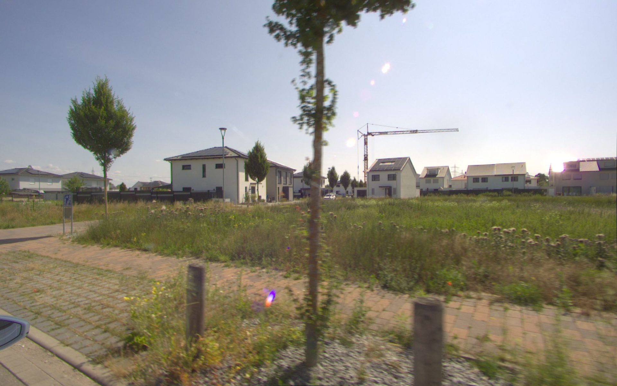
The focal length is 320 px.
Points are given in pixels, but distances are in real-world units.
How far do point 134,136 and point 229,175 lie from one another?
28.8 meters

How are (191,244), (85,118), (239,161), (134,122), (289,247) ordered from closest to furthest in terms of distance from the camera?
(289,247) < (191,244) < (85,118) < (134,122) < (239,161)

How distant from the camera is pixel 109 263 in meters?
6.85

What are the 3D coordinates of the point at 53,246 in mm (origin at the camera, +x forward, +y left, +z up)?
(9247, 7478, -1345)

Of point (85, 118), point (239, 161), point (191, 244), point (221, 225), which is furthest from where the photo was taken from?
point (239, 161)

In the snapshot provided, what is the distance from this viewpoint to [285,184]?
6086 cm

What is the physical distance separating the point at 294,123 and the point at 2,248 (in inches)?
446

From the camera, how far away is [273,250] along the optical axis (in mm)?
6622

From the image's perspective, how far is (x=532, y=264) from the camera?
4885 mm

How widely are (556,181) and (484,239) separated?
94.2m

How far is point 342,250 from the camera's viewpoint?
572 cm

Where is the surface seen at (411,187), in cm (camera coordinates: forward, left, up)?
(7354, -2387, 258)

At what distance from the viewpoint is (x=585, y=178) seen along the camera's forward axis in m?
76.5

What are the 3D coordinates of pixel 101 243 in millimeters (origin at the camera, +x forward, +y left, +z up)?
(9618, 6337, -1296)

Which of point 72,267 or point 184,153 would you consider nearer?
point 72,267

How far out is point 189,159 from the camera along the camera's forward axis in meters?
43.8

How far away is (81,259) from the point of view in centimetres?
739

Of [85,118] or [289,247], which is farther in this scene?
[85,118]

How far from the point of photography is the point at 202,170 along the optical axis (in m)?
43.3

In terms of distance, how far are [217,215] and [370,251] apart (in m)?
6.44

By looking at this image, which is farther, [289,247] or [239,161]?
[239,161]

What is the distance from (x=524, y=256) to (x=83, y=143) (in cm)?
1529

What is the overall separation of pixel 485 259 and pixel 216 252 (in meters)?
5.28
